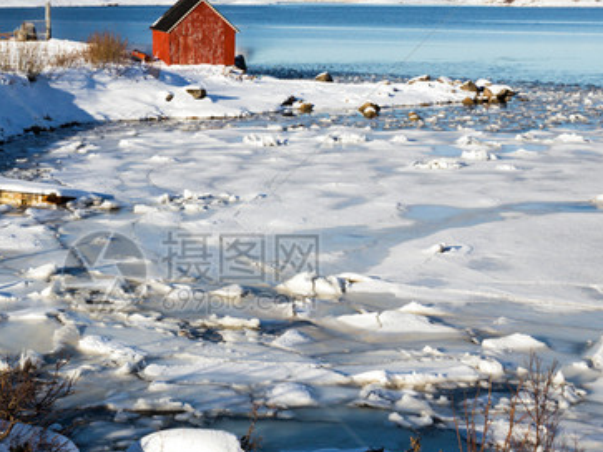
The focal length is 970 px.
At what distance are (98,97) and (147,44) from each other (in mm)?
31451

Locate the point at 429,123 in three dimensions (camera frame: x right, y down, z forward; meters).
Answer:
(3.55, -2.86, 28.14)

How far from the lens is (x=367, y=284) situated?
1118 centimetres

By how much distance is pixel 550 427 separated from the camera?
6.07 metres

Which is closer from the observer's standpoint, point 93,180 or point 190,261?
point 190,261

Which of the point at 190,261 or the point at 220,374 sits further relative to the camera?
the point at 190,261

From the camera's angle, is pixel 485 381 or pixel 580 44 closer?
pixel 485 381

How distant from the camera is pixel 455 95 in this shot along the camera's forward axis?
35.6m

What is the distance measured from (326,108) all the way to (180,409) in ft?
83.0

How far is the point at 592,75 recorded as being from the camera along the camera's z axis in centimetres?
4594

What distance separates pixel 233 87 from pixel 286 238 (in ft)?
71.0

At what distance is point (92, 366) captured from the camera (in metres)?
8.40

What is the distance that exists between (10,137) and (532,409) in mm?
19388

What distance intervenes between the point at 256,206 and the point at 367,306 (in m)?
5.62

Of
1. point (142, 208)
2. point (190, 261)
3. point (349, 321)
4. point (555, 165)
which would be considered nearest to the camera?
point (349, 321)

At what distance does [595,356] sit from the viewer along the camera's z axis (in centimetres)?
894

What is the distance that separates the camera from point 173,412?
7501mm

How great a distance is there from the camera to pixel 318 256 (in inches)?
494

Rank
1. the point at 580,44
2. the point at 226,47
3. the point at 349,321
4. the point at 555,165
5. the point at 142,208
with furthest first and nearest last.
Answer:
the point at 580,44 > the point at 226,47 > the point at 555,165 > the point at 142,208 > the point at 349,321

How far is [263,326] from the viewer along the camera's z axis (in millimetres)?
9714

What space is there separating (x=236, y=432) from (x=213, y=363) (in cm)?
148

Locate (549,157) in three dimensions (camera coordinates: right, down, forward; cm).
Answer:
(520, -144, 2147)

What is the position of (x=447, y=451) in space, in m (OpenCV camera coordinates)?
(1.03, 1.61, 7.02)
